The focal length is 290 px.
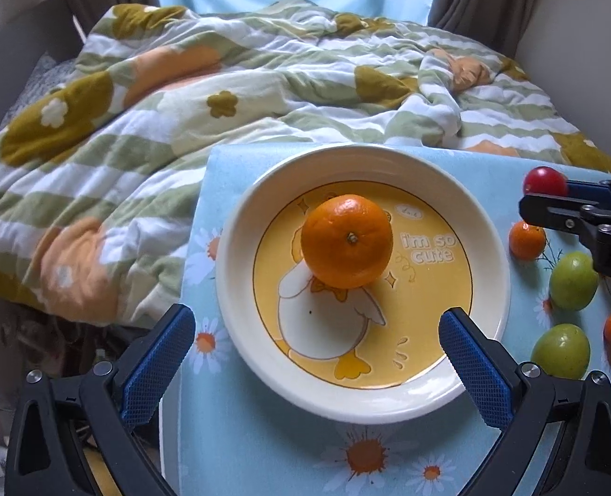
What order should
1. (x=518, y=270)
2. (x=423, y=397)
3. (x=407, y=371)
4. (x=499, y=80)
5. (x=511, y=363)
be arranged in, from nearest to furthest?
(x=511, y=363) → (x=423, y=397) → (x=407, y=371) → (x=518, y=270) → (x=499, y=80)

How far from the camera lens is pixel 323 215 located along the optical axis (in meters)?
0.172

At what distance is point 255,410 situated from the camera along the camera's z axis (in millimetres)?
164

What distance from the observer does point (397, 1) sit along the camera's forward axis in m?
0.957

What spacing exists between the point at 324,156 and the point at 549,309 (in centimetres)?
24.7

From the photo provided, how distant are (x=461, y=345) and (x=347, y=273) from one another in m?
0.093

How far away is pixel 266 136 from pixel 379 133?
221mm

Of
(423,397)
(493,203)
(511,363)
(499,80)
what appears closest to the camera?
(511,363)

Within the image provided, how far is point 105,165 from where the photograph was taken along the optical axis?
0.462 meters

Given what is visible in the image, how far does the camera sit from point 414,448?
0.151m

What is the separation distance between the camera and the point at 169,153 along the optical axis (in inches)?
19.83

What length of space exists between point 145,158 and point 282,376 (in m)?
0.516

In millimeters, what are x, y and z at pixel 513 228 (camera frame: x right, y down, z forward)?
(186, -14, 210)

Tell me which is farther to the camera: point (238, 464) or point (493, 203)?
point (493, 203)

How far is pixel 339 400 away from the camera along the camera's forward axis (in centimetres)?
14.7

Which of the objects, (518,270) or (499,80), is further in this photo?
(499,80)

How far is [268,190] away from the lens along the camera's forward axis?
0.206m

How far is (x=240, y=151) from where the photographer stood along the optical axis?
0.874ft

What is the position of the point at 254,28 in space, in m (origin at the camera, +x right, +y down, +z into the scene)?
(-0.148, -0.598, 0.617)

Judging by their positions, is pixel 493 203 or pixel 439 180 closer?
pixel 439 180

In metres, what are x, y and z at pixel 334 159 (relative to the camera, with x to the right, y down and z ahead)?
(0.023, -0.071, 0.222)

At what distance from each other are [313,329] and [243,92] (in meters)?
0.536

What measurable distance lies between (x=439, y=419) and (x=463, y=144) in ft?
1.851
